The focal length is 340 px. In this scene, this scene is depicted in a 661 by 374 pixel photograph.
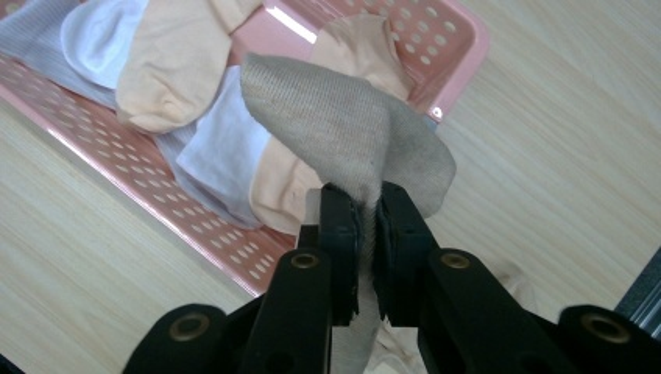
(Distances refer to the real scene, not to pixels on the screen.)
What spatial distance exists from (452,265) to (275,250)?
212 mm

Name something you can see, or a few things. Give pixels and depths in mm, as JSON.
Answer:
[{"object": "grey sock", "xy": [343, 133], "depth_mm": 92}]

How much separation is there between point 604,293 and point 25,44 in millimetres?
495

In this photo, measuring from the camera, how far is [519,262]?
28.0 centimetres

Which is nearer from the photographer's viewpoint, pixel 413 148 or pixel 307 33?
pixel 413 148

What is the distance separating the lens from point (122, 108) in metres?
0.255

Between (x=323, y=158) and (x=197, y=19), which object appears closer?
(x=323, y=158)

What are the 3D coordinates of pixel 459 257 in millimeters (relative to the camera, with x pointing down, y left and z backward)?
(15, -28, -72)

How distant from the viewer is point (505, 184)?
11.11 inches

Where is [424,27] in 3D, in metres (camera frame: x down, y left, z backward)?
(-0.110, -0.065, -0.232)

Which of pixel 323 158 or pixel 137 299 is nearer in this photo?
pixel 323 158

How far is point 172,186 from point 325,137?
190 millimetres

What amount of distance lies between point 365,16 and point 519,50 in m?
0.139

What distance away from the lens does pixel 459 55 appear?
216 millimetres

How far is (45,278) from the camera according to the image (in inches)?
10.78

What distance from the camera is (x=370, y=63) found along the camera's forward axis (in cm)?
26.8

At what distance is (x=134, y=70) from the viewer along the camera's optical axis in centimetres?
25.9

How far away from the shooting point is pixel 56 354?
10.72 inches
